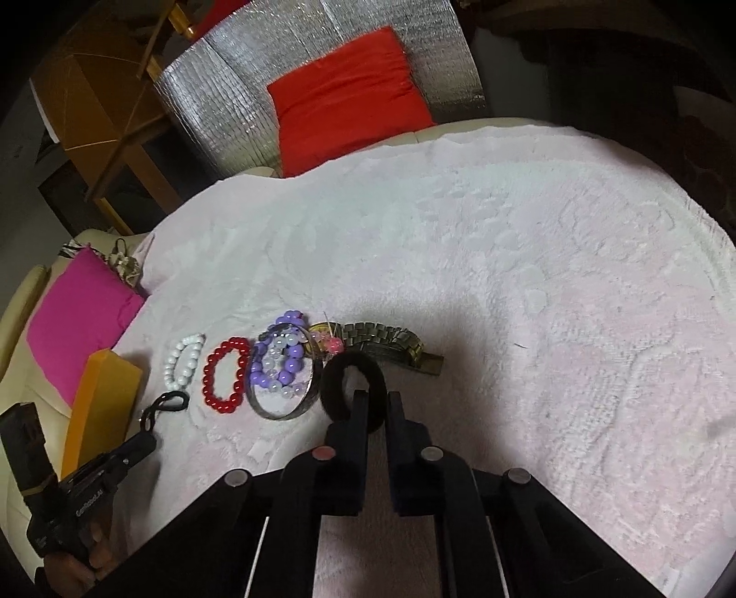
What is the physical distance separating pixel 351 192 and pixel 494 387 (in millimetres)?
283

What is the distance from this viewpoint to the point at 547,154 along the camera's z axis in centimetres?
22.9

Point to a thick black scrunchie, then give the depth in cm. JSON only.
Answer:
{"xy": [342, 368], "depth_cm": 14.9}

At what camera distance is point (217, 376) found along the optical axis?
20.8cm

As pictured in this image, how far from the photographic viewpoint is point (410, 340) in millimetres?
155

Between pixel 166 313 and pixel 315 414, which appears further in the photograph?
pixel 166 313

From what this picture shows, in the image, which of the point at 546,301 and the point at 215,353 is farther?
the point at 215,353

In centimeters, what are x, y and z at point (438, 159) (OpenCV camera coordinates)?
(7.9, -19.8, 29.2)

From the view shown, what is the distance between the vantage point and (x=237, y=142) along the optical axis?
2.567ft

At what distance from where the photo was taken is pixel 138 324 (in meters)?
0.431

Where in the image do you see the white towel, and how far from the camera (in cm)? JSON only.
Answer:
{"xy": [528, 275], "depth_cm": 15.8}

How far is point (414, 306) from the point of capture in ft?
0.586

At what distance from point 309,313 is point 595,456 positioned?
0.666ft

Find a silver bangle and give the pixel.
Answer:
(275, 411)

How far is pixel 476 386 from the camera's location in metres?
0.135

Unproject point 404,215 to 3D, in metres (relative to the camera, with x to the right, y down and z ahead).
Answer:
(0.029, -0.099, 0.243)

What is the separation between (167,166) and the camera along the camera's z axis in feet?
2.323

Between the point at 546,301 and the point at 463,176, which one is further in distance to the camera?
the point at 463,176

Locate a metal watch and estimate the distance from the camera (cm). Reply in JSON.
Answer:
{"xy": [391, 345], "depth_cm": 16.1}

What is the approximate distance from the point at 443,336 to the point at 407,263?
7.0 cm

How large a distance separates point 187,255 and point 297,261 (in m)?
0.430
